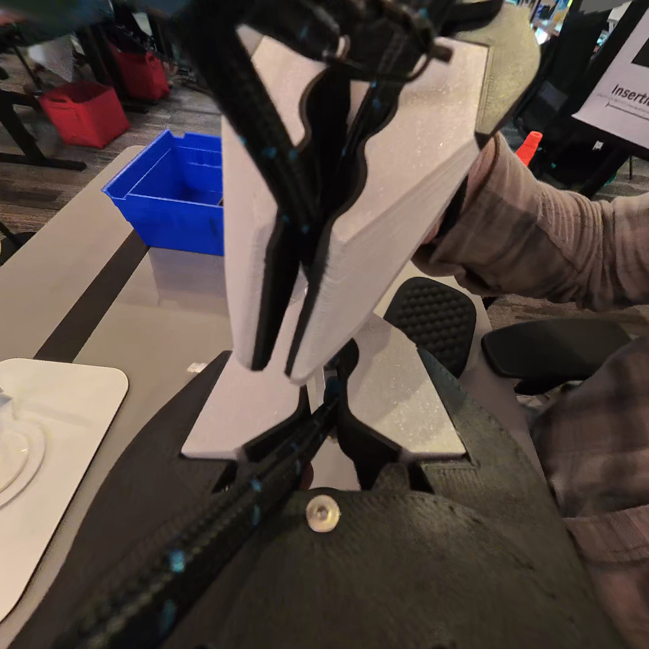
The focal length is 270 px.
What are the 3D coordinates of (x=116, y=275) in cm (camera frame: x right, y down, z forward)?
(-32.0, -7.6, 42.0)

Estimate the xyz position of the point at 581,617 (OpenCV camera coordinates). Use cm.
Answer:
(3.9, 4.4, 4.1)

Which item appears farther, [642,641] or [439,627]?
[642,641]

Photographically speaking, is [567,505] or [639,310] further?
[639,310]

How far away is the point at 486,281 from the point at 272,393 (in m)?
0.275

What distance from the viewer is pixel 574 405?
30.7 centimetres

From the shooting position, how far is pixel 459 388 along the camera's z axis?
79 millimetres

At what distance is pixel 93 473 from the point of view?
27.3cm

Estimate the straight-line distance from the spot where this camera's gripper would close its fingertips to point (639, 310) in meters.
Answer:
2.331

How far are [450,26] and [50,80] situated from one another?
4.251 m

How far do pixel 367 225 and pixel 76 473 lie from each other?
14.65 inches

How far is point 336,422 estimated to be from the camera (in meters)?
0.082

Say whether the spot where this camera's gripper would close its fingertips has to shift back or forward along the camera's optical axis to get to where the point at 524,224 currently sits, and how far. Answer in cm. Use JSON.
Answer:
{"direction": "forward", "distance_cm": 7.7}

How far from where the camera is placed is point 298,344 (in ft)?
0.172

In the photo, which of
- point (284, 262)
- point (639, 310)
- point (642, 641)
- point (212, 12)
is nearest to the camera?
point (212, 12)

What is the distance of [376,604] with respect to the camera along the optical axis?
0.039 meters

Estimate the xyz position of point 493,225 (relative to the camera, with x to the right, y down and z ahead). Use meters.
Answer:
(0.132, -0.077, 0.213)

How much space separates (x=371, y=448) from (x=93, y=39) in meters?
3.526

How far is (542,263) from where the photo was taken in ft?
0.829

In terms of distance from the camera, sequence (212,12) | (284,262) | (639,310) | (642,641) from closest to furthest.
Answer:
1. (212,12)
2. (284,262)
3. (642,641)
4. (639,310)

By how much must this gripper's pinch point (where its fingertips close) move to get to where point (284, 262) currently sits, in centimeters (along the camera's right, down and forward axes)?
(-0.8, -0.2, -9.0)

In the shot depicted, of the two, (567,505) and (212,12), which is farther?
(567,505)

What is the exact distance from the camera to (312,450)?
0.066 meters

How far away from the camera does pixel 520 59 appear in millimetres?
72

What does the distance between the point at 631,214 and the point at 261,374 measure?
36.1 centimetres

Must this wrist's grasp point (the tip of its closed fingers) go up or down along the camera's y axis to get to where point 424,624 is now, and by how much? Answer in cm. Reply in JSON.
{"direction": "down", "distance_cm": 5.2}

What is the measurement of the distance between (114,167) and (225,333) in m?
0.518
